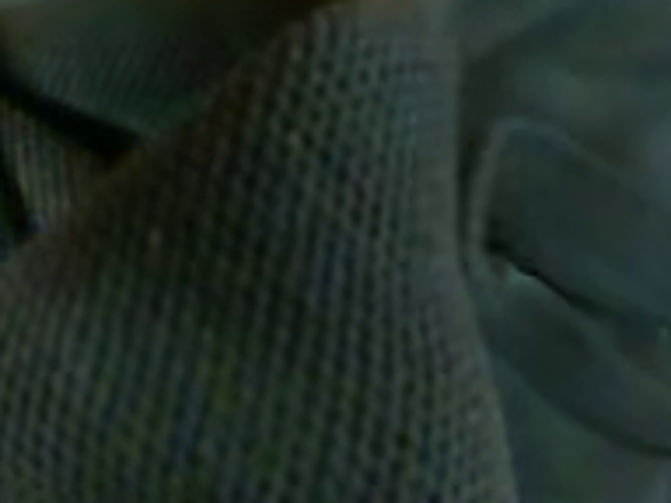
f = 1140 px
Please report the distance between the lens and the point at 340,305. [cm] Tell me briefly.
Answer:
In camera coordinates, the point at 340,305 has a depth of 6.8 cm.
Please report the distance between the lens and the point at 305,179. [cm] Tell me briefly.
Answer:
In camera coordinates, the point at 305,179 has a depth of 6.9 cm.
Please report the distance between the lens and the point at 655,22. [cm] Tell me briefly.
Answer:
In camera coordinates, the point at 655,22 has a depth of 21.1 cm.
